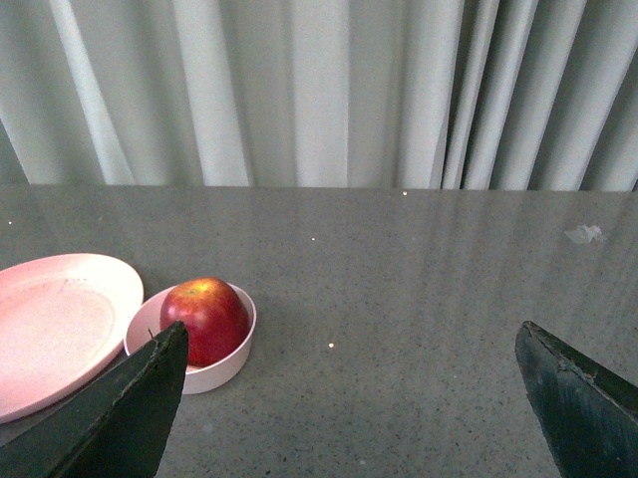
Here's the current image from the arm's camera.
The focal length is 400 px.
Measured from the fingertips in the gripper frame, the bowl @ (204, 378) lies 108 mm left, 203 mm down and 162 mm forward.
The lateral correction needed for the apple is to the left.
The approach depth from the fingertips to the apple is about 191 mm.
